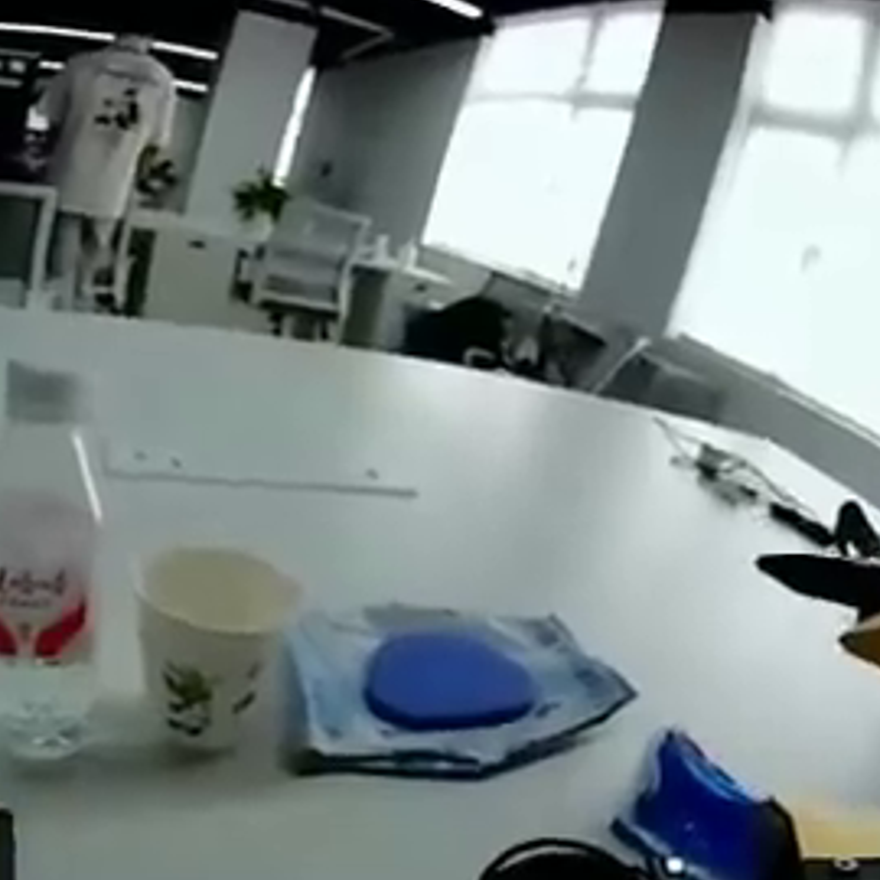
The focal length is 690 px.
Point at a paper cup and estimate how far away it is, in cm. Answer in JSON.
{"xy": [213, 646], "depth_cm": 27.4}
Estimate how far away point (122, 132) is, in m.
2.133
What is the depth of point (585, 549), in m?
0.665
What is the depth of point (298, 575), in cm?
48.1
